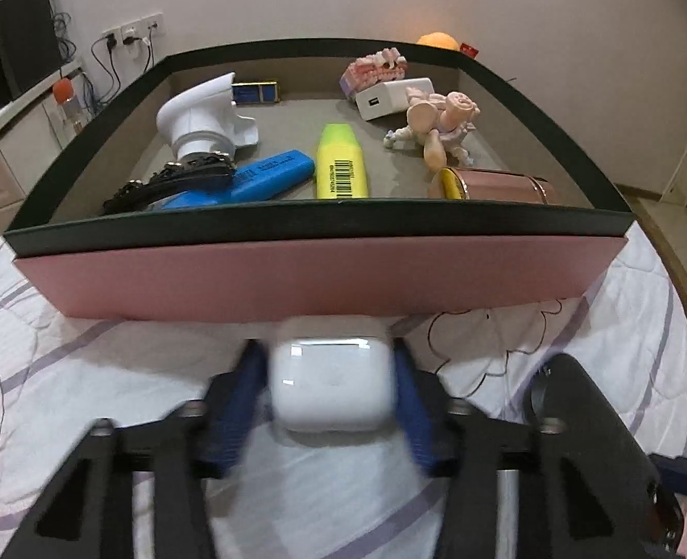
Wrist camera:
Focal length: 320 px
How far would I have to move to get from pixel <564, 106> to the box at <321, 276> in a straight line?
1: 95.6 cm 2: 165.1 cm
2
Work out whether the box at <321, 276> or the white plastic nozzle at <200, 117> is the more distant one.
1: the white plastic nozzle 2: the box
1
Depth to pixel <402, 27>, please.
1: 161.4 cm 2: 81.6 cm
2
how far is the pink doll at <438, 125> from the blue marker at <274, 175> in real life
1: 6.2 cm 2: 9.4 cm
2
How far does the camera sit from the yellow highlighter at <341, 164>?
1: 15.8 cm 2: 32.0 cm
1
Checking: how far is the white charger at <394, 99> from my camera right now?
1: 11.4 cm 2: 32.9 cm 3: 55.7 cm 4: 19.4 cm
4
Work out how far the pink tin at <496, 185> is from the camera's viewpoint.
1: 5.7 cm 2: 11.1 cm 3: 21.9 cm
2
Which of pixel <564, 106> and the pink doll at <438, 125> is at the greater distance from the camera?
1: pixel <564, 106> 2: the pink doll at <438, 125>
1
